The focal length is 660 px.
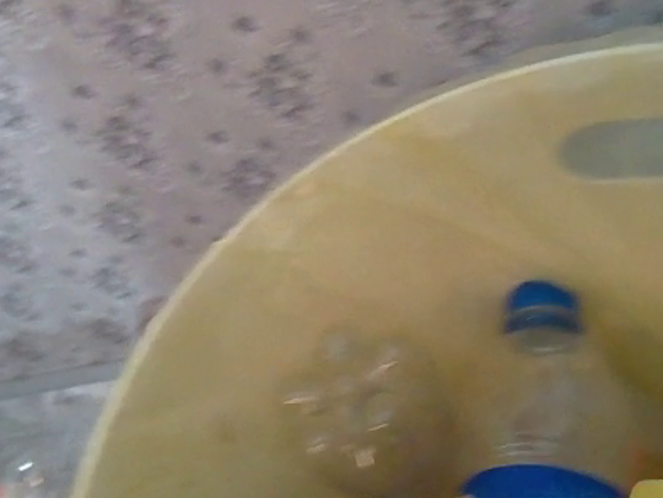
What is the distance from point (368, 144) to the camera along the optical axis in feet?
0.751

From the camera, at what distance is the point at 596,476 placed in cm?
21.2

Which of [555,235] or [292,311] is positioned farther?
[555,235]

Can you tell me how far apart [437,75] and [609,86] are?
0.601ft

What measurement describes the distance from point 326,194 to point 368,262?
3.5 centimetres

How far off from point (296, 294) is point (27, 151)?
0.292 meters

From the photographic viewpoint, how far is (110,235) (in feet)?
1.678

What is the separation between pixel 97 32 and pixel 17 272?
10.86 inches

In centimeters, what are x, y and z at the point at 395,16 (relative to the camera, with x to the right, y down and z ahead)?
(3.4, -12.4, 35.6)

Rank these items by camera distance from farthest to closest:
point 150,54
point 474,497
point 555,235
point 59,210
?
point 59,210, point 150,54, point 555,235, point 474,497

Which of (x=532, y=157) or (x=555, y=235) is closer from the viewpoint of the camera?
(x=532, y=157)

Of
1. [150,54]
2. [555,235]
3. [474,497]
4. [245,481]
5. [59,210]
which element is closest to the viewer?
[474,497]

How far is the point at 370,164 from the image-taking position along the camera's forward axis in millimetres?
233

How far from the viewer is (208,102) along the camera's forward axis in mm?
405

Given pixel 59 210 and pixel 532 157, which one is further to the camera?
pixel 59 210

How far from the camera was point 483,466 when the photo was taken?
0.229m

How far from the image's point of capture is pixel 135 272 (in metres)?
0.549

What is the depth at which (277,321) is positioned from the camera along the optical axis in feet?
0.793

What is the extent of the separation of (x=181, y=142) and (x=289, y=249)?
0.225 meters

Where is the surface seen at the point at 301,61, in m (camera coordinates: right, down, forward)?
(-0.018, -0.107, 0.379)

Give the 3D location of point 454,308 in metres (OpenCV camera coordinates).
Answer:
(0.050, 0.024, 0.273)

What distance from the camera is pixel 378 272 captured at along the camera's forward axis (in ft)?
0.843

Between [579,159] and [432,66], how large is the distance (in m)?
0.162
